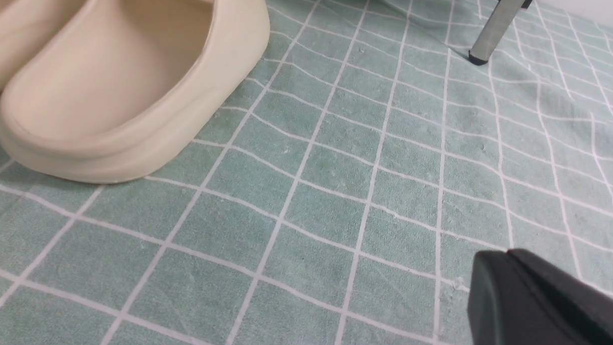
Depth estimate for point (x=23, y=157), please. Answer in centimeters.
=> ~23.2 centimeters
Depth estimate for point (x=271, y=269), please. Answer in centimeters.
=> ~23.2 centimeters
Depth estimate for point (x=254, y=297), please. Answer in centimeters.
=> ~21.9 centimeters
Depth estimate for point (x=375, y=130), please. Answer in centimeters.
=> ~34.4 centimeters
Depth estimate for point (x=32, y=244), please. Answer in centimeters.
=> ~21.3 centimeters
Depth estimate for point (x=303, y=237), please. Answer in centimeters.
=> ~25.3 centimeters
